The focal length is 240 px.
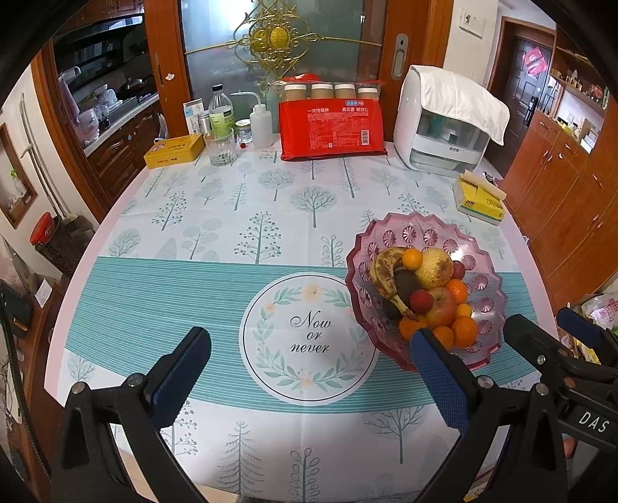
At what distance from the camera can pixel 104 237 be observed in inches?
17.16

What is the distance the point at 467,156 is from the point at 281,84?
53.1 cm

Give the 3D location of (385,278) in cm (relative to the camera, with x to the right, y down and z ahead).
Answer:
(10.2, 3.6, 30.3)

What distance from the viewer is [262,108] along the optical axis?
57.0 centimetres

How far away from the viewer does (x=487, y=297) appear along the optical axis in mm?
312

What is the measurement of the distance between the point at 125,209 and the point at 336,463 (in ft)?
2.34

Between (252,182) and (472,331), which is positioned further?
(252,182)

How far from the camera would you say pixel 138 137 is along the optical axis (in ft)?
4.18

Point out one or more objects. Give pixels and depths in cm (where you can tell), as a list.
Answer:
- yellow tin (174, 150): 58.4 cm
- pink scalloped glass bowl (410, 228)
- cloth (456, 96): 40.1 cm

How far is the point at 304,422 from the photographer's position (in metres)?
0.25

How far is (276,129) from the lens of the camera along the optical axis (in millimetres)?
687

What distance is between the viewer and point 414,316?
0.906 feet

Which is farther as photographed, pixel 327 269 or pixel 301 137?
pixel 301 137

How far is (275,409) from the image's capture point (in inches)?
10.25

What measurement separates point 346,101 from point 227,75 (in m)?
0.40

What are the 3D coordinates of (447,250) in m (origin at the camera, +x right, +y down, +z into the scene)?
(0.253, -0.005, 0.383)

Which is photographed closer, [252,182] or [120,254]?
[120,254]

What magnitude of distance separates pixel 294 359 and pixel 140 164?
181.7 cm
